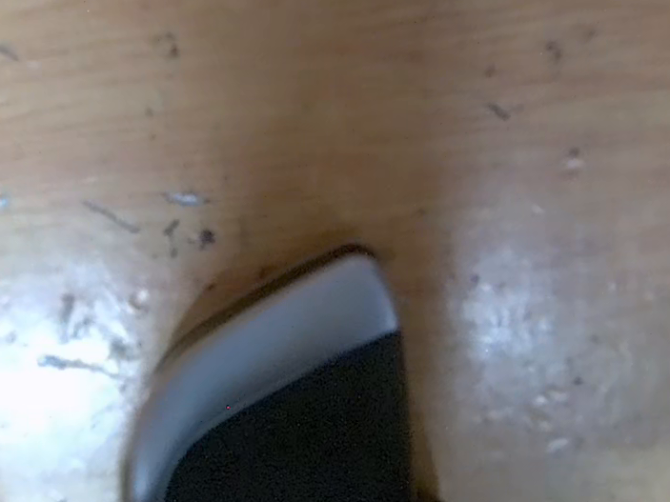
### Work out how far the point at [496, 488] is from the camera's viewpoint. In m, please. Roughly is fine.
0.10 m.

### Compute the depth of the point at [53, 244] in camera coordinates. In m, please. Roughly is fine.
0.08 m.

### What distance separates the point at [589, 80] from the camera (m)? Roughly is fine.
0.08 m.

### how far between the point at [496, 488] and the point at [371, 23]
In m, please. Roughly is fine.
0.06 m.

### What is the depth value of the point at [288, 70] (m)? Roughly is fine.
0.07 m.

